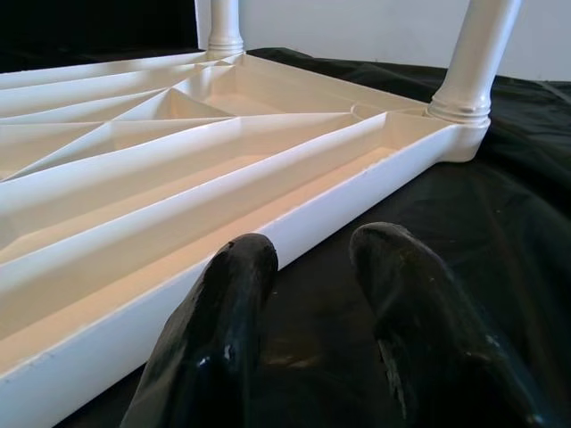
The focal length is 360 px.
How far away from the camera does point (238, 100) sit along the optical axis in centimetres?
40.7

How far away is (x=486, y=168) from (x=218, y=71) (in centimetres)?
29.2

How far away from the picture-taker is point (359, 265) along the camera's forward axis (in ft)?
0.31

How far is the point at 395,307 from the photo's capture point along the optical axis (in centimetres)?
7.4

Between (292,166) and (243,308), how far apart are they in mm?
155

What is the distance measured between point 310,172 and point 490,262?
0.380 ft

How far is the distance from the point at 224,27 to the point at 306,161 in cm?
29.5

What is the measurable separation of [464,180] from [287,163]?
159mm

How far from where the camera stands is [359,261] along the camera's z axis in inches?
3.79

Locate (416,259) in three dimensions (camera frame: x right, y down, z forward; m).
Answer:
(0.026, 0.010, 0.072)

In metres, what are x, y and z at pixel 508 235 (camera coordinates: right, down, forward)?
(0.134, 0.016, 0.216)

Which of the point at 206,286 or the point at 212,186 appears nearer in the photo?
the point at 206,286

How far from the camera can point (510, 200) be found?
251 millimetres

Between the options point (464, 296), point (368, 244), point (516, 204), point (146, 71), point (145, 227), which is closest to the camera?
point (464, 296)

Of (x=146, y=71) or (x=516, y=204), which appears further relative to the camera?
(x=146, y=71)

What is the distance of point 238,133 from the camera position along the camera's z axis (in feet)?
0.79

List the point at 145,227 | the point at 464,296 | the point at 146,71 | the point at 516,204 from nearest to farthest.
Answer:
the point at 464,296 < the point at 145,227 < the point at 516,204 < the point at 146,71

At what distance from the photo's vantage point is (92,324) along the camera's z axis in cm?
10.8

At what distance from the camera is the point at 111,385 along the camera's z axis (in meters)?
0.13

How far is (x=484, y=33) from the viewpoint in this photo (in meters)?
0.26

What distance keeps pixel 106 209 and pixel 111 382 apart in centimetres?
9.5

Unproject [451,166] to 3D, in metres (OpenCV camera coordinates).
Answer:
(0.141, -0.037, 0.306)

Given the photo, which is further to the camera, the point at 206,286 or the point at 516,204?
the point at 516,204
